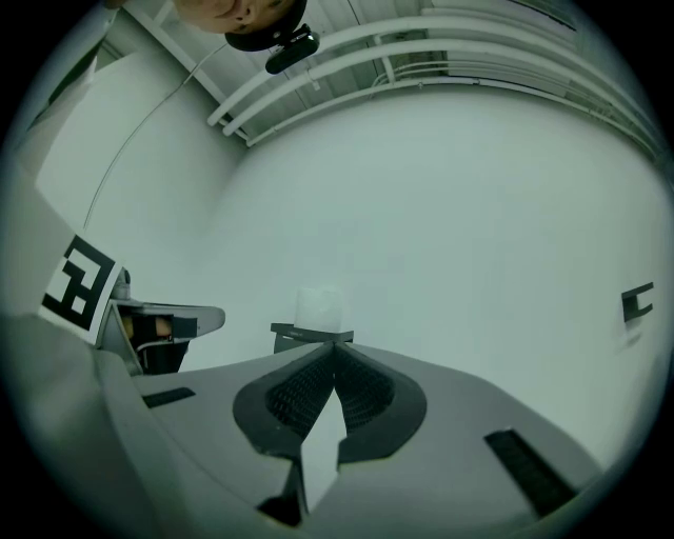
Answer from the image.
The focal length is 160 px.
- Let me know the depth of the surface at column 409, row 131. I need it in centimetres. Reply in plain English.
- It's 55.0 cm away.
- Let me know the depth of the surface at column 447, row 151. I need it in centimetres. Reply in plain English.
- It's 44.7 cm away.
- Let me know the depth of the surface at column 293, row 166. I need it in centimetres. Reply in plain English.
- It's 74.7 cm away.
- Let me know the depth of the surface at column 347, row 294. I need it in centimetres. Reply in plain English.
- It's 41.7 cm away.
- Let me know the depth of the surface at column 451, row 166. I need it in centimetres. Reply in plain English.
- It's 42.2 cm away.
- Let me know the depth of the surface at column 473, row 365. I need it in centimetres. Reply in plain English.
- It's 25.3 cm away.
